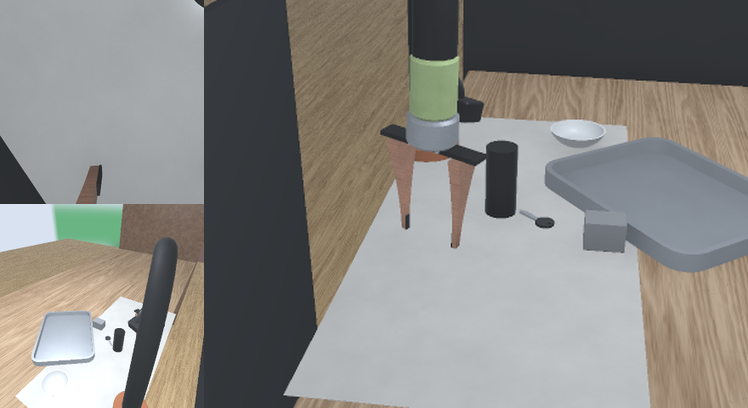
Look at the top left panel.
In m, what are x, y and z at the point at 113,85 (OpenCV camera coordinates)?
(0.006, -0.009, 0.121)

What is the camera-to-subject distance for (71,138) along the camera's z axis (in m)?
0.132

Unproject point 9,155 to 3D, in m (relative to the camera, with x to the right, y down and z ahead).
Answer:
(-0.250, 0.145, 0.616)

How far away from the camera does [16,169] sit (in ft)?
2.022

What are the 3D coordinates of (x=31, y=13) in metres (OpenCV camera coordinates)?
(-0.036, -0.045, 0.118)

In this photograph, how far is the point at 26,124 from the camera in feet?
0.436

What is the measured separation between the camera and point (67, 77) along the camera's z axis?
123 millimetres

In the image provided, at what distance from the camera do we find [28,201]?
0.602 metres

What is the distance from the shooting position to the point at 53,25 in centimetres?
11.8

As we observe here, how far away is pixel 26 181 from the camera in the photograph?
2.070 ft

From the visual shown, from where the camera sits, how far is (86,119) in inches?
5.02

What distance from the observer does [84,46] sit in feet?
0.387
